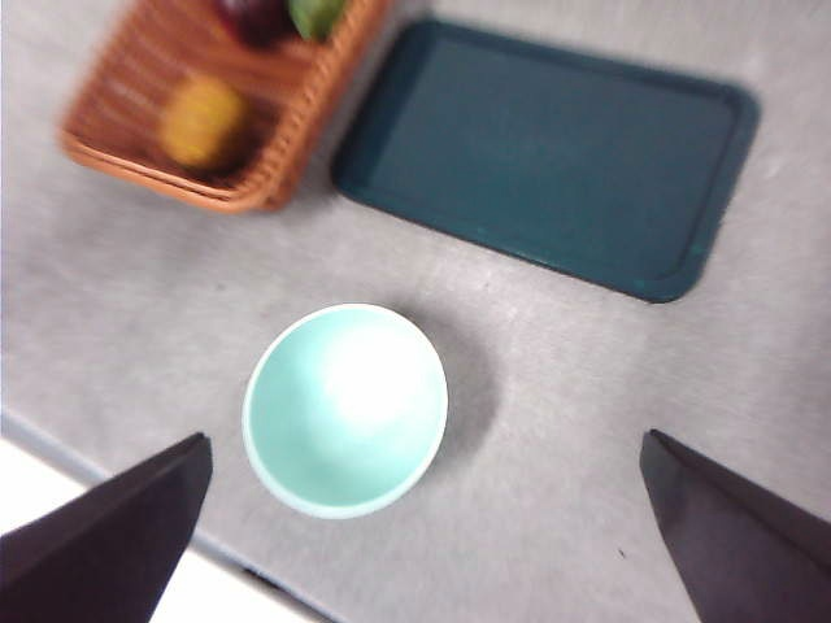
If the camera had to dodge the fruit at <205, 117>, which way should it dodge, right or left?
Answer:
right
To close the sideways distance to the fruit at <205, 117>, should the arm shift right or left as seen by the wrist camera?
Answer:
left
